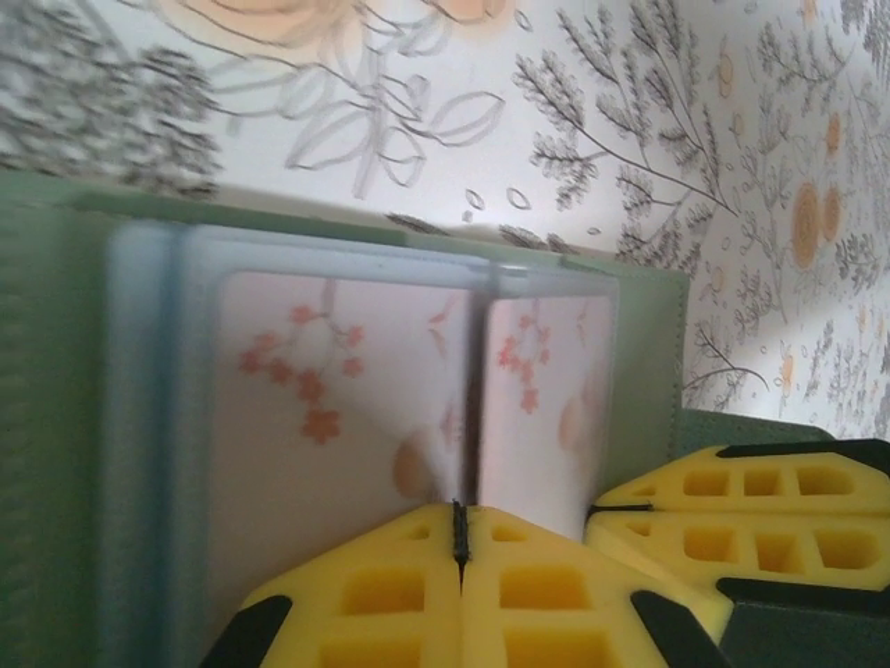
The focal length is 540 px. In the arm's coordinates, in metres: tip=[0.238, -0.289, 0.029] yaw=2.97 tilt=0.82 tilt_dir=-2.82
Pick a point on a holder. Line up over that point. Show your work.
Holder: pixel (647, 362)
Where the gripper would land: (407, 508)
Offset right in the picture ~ 0.080 m
Offset up in the picture ~ 0.020 m
Picture right, in the arm's axes = (cos(yaw), sin(yaw)) = (cos(2.97), sin(2.97)) = (-0.985, 0.171)
Picture up, in the arm's axes = (-sin(yaw), cos(yaw)) = (-0.171, -0.985)
Move = offset right * picture right + offset up * picture up = 0.080 * (-0.985, 0.171) + 0.020 * (-0.171, -0.985) = (-0.082, -0.006) m
Target = tip + move = (0.238, -0.289) + (-0.082, -0.006) = (0.156, -0.295) m
Distance to move = sqrt((-0.082)**2 + (-0.006)**2) = 0.082 m
Already lined up (within 0.02 m)? 0.082 >= 0.02, so no
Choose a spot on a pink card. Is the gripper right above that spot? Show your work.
Pink card: pixel (334, 418)
Where the gripper would land: (407, 508)
Offset right in the picture ~ -0.022 m
Offset up in the picture ~ 0.024 m
Picture right, in the arm's axes = (cos(yaw), sin(yaw)) = (cos(2.97), sin(2.97)) = (-0.985, 0.171)
Picture up, in the arm's axes = (-sin(yaw), cos(yaw)) = (-0.171, -0.985)
Move = offset right * picture right + offset up * picture up = -0.022 * (-0.985, 0.171) + 0.024 * (-0.171, -0.985) = (0.018, -0.027) m
Target = tip + move = (0.238, -0.289) + (0.018, -0.027) = (0.256, -0.316) m
Distance to move = sqrt(0.018**2 + (-0.027)**2) = 0.032 m
Lined up (within 0.02 m)? 0.032 >= 0.02, so no
